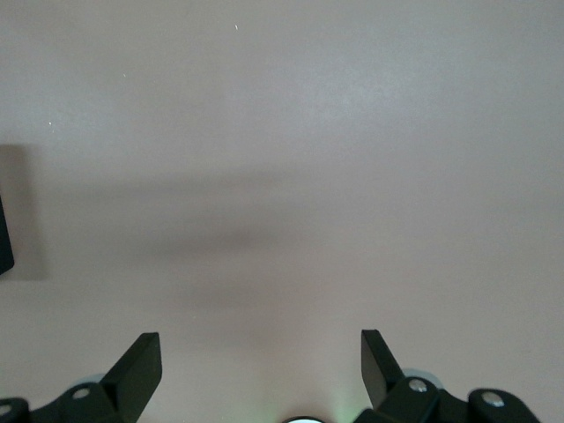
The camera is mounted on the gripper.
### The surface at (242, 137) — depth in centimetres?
56.5 cm.

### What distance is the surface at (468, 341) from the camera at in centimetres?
63.4 cm.

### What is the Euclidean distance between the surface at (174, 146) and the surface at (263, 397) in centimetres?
51.6 cm.

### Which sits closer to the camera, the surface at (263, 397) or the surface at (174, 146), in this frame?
The surface at (174, 146).

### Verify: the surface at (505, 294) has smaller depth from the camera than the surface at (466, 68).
No.

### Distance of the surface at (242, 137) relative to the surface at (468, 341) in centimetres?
55.6 cm.

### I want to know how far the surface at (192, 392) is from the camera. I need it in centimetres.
68.9 cm.

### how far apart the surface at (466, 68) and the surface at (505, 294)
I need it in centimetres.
39.9 cm.

